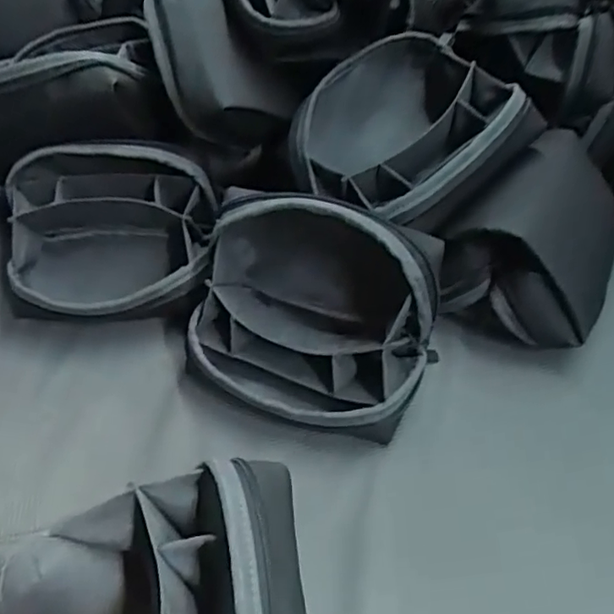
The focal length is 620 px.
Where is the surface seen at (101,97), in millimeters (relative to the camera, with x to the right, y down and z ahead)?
(-161, -165, 486)

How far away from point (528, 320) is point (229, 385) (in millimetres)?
212

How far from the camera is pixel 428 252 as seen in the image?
387mm

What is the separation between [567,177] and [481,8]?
165 millimetres

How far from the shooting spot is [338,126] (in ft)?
1.63

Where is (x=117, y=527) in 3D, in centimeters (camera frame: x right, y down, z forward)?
(-8.7, 10.1, 28.4)

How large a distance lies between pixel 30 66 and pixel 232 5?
0.16 metres

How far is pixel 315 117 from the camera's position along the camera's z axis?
47.0cm

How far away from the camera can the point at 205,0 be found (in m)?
0.47

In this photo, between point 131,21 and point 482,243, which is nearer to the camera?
point 482,243

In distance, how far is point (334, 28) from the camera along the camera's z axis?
46.7cm

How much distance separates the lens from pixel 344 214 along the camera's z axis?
1.248 feet

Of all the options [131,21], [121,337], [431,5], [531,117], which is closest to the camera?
[531,117]

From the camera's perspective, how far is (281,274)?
472 millimetres

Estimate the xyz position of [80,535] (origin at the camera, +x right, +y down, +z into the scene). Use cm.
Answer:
(-10.3, 10.4, 28.2)

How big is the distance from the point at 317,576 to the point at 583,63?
0.44 metres

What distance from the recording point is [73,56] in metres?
0.48

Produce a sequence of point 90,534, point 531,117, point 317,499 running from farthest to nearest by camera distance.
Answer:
point 531,117
point 317,499
point 90,534

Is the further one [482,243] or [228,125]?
[228,125]

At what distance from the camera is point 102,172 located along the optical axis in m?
0.51

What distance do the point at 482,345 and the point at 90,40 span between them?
442mm

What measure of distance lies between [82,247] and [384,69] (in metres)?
0.30

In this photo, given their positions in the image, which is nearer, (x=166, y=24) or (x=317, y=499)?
(x=317, y=499)
